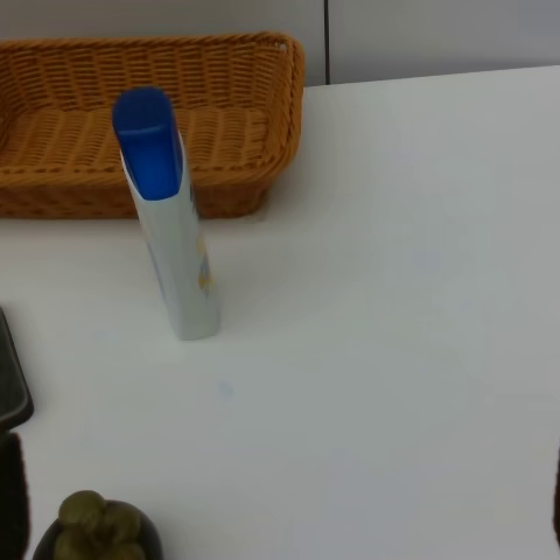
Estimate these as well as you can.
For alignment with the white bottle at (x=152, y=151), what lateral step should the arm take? left by 5.5 cm
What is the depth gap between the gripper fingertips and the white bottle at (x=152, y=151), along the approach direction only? 25.8 cm
